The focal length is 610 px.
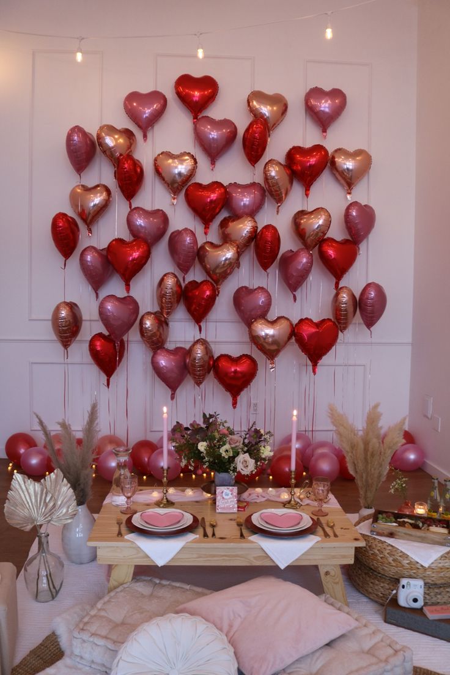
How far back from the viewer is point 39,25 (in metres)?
3.94

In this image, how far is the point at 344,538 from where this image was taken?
6.82 feet

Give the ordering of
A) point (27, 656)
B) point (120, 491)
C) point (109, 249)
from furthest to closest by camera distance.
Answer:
point (109, 249) > point (120, 491) > point (27, 656)

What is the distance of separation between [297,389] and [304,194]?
1.32 m

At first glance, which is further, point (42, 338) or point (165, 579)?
point (42, 338)

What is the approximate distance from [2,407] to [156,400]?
1034mm

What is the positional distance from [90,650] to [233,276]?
2.68m

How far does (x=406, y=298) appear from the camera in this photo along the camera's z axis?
4207 mm

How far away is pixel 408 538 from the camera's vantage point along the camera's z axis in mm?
2201

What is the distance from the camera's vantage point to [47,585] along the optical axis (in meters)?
2.23

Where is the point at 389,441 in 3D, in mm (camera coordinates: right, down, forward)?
(700, 445, 2586)

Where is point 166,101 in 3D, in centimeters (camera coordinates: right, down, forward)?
(-38, -153, 391)

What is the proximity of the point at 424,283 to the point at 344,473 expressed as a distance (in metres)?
1.36

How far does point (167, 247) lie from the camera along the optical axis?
13.3 ft

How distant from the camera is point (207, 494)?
2451 mm

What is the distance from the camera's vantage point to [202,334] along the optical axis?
409 cm

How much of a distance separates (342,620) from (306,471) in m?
2.08

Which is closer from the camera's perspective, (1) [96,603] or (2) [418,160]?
(1) [96,603]

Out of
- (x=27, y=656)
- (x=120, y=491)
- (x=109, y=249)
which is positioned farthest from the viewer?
(x=109, y=249)

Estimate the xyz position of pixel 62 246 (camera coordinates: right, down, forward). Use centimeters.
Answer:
(-102, -57, 378)

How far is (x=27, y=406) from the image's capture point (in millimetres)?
4090

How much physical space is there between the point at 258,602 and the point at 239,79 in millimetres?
3336

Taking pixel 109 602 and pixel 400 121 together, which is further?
pixel 400 121
